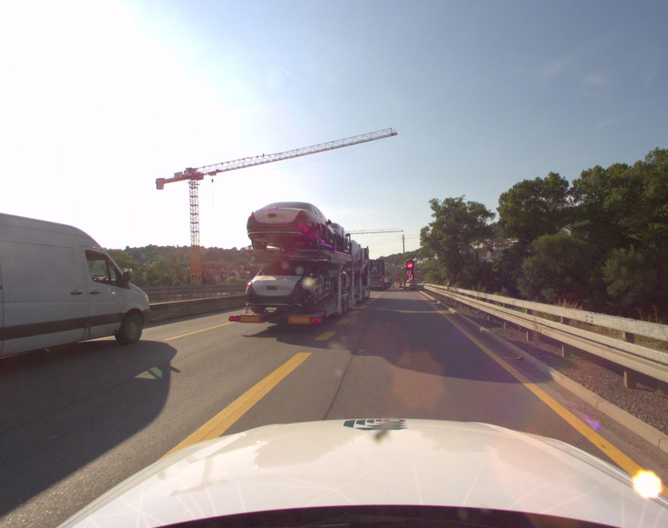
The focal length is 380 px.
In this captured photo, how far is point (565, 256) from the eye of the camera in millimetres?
67813

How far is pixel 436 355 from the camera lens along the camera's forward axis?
284 inches

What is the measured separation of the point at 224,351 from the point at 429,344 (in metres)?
4.37

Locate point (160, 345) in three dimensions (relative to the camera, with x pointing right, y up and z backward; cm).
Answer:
(-386, -183, -890)

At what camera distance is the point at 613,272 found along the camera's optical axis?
5984 cm

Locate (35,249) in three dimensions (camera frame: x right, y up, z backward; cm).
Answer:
(-512, 24, -711)

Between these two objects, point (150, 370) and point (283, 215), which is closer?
point (150, 370)

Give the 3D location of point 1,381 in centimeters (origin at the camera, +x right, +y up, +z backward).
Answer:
(-497, -176, -617)

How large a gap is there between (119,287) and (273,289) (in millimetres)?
3388

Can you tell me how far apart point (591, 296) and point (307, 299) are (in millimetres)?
73361

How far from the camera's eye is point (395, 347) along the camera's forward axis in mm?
8057

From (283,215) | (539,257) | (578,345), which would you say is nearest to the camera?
(578,345)

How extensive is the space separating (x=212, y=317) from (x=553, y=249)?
72.5m

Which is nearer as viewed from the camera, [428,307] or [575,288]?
[428,307]

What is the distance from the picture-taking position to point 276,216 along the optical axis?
32.9 ft

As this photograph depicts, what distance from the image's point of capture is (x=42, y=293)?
708 cm

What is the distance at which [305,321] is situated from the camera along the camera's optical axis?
1001 cm

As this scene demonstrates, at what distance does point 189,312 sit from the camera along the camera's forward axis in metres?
16.0

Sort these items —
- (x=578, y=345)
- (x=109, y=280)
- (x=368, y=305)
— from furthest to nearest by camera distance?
(x=368, y=305) → (x=109, y=280) → (x=578, y=345)

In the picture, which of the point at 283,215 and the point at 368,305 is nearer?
the point at 283,215

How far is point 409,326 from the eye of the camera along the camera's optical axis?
455 inches

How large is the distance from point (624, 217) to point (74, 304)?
297 feet

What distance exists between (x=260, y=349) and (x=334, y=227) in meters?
8.48
